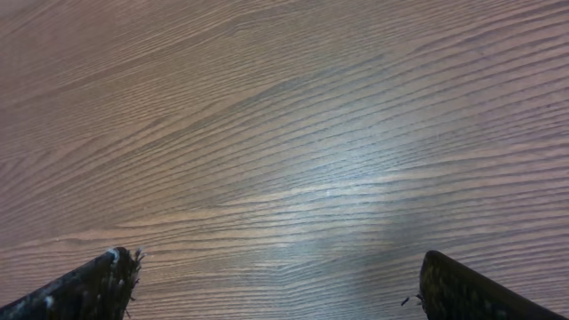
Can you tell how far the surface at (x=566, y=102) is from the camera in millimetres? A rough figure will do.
250 mm.
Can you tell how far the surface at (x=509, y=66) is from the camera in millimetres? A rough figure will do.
267 mm.
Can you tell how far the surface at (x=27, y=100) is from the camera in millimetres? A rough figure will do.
427 mm.
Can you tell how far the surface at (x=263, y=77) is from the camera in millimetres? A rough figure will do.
331 mm.
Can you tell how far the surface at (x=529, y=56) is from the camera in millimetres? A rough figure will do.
264 mm.
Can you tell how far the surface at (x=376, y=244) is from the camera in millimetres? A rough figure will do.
270 mm.
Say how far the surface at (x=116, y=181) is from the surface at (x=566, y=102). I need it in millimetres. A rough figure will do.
474 mm.
